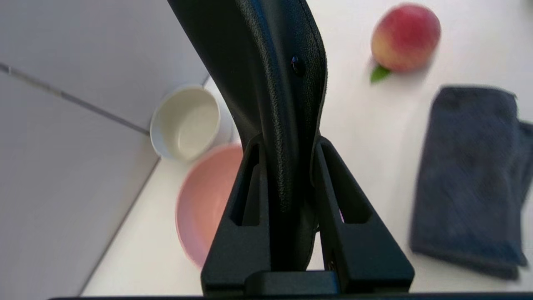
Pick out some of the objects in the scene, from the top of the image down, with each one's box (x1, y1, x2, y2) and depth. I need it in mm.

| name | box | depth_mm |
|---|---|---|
| red peach | [371, 4, 441, 72] | 299 |
| white cup | [150, 86, 233, 161] | 444 |
| dark gray folded cloth | [410, 87, 533, 279] | 278 |
| pink plate | [176, 145, 243, 269] | 349 |

